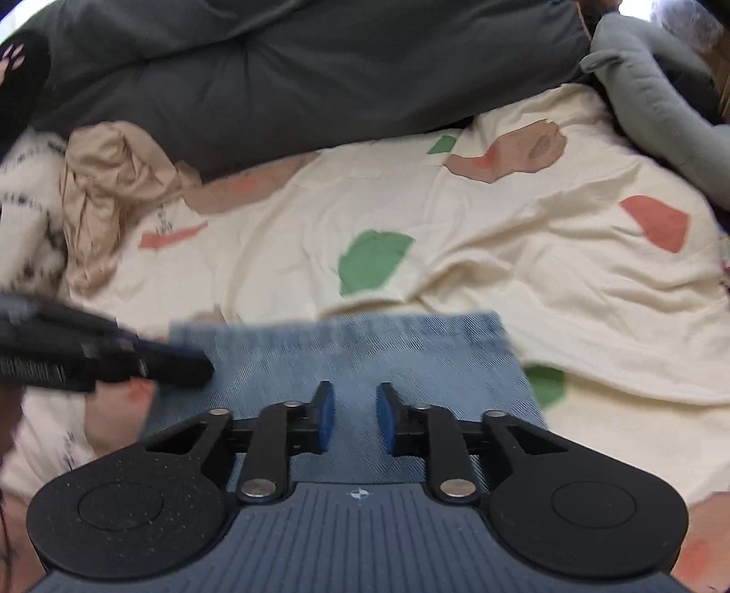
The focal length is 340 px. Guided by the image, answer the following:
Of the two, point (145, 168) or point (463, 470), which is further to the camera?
point (145, 168)

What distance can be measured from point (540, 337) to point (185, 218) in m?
0.412

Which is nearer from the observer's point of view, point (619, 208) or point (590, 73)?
point (619, 208)

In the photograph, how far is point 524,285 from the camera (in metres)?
0.243

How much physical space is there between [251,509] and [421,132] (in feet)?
1.466

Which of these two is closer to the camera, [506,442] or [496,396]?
[506,442]

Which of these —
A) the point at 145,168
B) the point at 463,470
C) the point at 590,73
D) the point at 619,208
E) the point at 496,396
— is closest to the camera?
the point at 463,470

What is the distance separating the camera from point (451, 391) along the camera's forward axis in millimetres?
151

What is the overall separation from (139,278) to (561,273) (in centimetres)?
41.8

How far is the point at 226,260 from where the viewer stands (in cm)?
32.3

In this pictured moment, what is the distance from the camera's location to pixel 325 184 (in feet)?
1.170

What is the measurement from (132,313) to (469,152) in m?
0.404

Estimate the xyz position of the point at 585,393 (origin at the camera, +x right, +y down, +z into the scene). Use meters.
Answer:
(0.147, 0.053, 0.190)

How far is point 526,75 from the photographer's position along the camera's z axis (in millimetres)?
288

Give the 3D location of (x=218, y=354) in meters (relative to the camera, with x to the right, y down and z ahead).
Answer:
(-0.087, 0.024, 0.188)

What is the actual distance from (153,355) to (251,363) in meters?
0.054

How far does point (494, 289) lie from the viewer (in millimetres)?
249

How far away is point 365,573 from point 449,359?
0.129 m

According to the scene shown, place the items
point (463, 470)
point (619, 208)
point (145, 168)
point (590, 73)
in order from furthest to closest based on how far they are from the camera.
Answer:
point (145, 168), point (590, 73), point (619, 208), point (463, 470)

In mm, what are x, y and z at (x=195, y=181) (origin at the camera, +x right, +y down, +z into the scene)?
(-246, -192, 424)

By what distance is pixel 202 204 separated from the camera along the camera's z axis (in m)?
0.389

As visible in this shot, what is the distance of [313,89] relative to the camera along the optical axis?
34.9 cm

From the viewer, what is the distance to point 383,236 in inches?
11.21
